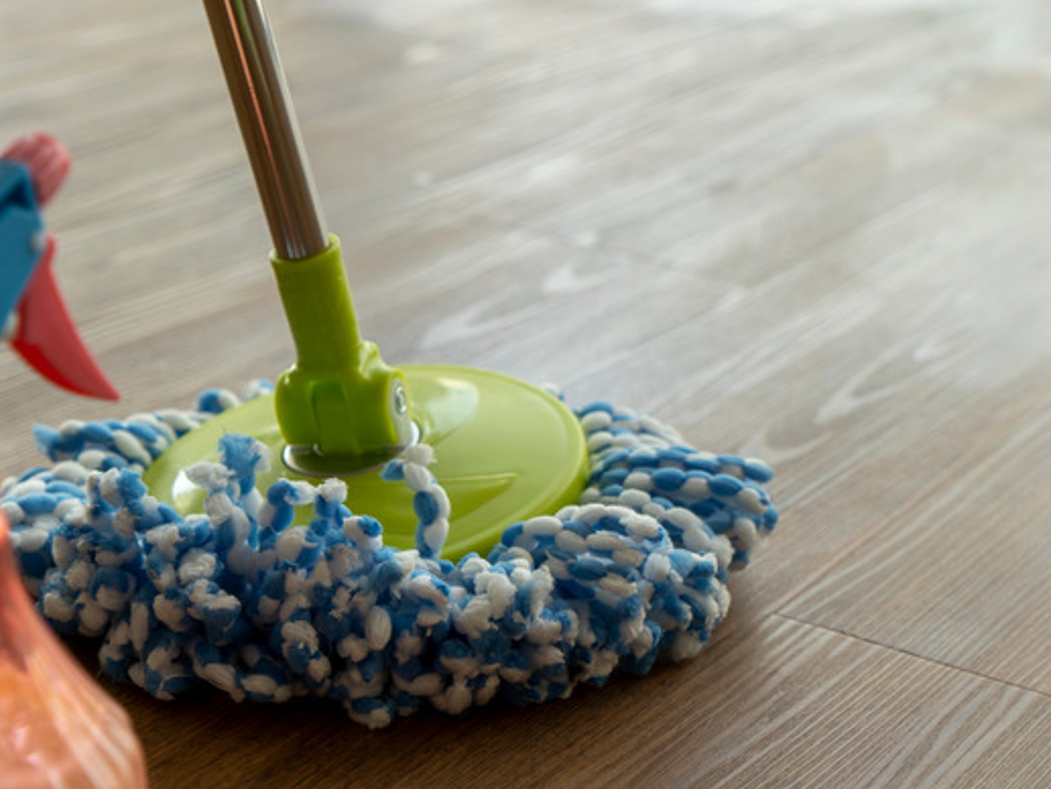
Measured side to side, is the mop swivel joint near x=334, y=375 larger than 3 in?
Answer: no
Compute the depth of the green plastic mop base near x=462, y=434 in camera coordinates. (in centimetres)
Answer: The green plastic mop base near x=462, y=434 sits about 95.4 cm away.
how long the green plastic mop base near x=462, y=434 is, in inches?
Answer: around 6.4 in
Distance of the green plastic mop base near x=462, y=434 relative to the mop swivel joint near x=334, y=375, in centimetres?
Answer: It's about 5.8 cm.
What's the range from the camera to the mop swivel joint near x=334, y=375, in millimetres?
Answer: 921 mm, roughly.
